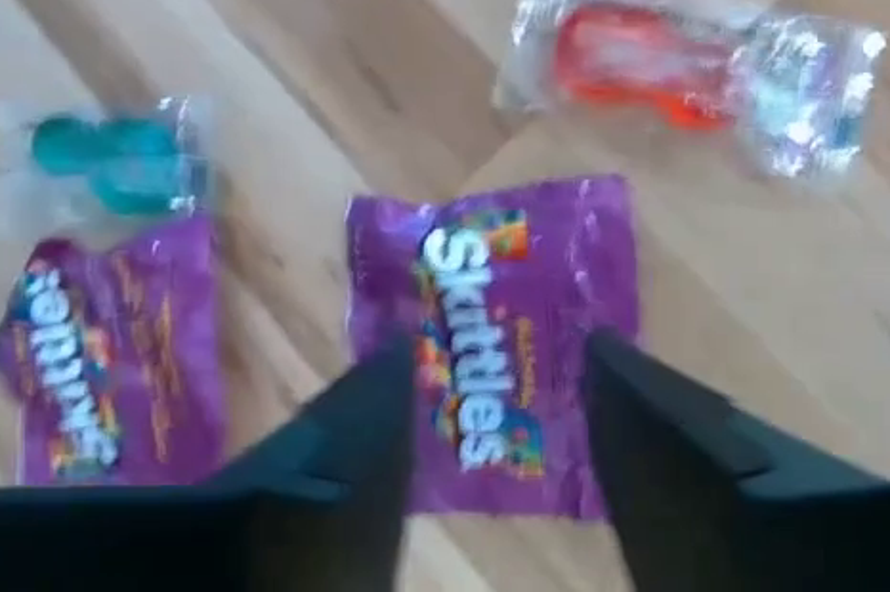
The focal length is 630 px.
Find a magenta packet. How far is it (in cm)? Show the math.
Position in the image: (497, 270)
Edges: (490, 193), (496, 512)
Apparent span = sqrt((496 - 490)^2 + (512 - 193)^2) = 319 px
Real span ≈ 7.8 cm
Depth = focal length * real span / apparent span = 630 * 7.8 / 319 = 15.4 cm
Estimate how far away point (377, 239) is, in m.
0.159
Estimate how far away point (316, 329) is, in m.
0.164
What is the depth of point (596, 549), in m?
0.148
